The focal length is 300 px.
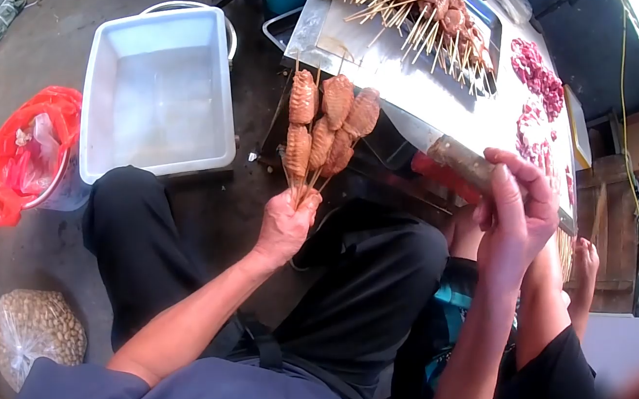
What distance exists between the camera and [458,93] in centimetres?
45.6

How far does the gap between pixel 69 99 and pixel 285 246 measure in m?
0.617

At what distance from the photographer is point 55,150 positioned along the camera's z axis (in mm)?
435

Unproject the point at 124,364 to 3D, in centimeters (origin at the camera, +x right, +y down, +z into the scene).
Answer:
(-20.3, 17.6, 23.1)

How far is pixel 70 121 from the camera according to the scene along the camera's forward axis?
464 millimetres

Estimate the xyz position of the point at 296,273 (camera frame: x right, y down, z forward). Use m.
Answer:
(-0.062, 0.207, 0.817)

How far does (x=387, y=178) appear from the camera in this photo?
91.8 centimetres

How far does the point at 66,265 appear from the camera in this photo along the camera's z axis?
58.5cm

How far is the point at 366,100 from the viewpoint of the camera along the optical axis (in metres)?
0.389

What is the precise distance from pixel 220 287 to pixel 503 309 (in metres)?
0.315

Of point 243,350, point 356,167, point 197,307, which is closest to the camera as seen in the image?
point 197,307

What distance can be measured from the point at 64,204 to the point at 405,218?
76.4cm

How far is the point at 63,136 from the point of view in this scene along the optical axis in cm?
44.2

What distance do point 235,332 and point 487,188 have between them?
0.393m

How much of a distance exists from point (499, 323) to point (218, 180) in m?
0.731

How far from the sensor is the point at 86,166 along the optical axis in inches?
15.23

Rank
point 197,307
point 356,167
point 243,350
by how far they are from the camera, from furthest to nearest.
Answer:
point 356,167 → point 243,350 → point 197,307

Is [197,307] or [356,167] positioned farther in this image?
[356,167]

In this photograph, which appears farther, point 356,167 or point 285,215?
point 356,167

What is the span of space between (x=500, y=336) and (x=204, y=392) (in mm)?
299

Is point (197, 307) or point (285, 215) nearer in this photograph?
point (197, 307)

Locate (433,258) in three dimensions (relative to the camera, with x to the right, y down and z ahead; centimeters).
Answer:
(16.6, 8.3, 40.4)

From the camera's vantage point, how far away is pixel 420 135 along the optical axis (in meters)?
0.317
